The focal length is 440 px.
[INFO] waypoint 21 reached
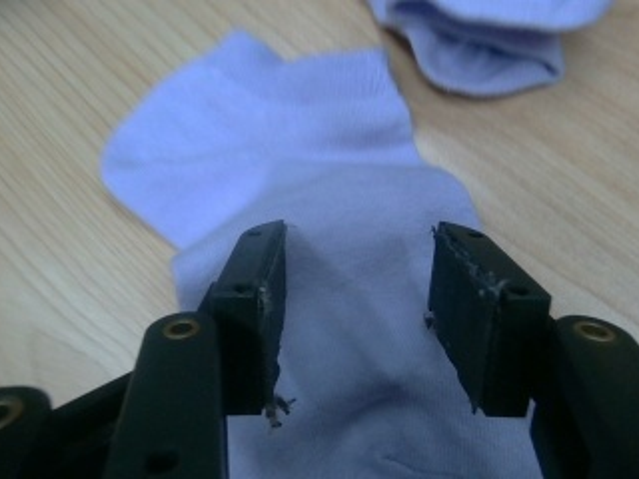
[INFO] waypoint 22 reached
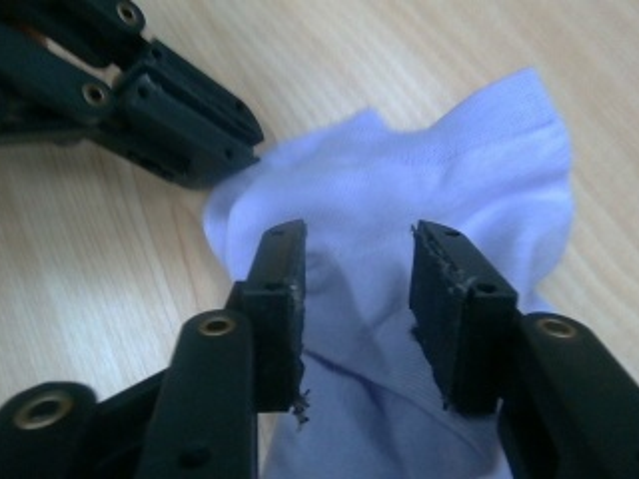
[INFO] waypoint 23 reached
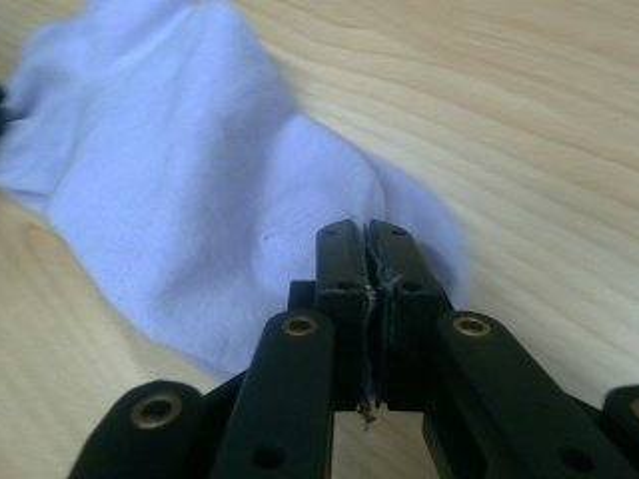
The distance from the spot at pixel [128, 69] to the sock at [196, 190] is 0.078m.
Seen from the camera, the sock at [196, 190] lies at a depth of 0.107m.
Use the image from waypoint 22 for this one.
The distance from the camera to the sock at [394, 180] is 0.104m.
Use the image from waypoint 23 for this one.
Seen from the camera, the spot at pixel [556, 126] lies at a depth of 0.131m.
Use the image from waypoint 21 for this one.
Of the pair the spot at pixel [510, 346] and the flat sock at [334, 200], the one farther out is the flat sock at [334, 200].
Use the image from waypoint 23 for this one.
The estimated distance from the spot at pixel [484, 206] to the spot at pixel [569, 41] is 0.068m.
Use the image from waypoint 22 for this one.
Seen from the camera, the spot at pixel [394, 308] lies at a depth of 0.101m.
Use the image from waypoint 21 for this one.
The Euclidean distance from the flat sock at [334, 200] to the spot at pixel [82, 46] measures 0.124m.
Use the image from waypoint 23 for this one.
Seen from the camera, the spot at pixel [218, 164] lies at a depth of 0.113m.
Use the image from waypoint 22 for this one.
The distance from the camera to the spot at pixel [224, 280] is 0.135m.
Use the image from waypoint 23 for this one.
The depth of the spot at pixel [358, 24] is 0.160m.
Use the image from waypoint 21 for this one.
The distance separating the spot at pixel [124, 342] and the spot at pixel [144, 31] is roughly 0.118m.
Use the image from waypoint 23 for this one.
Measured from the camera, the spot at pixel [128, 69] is 0.154m away.
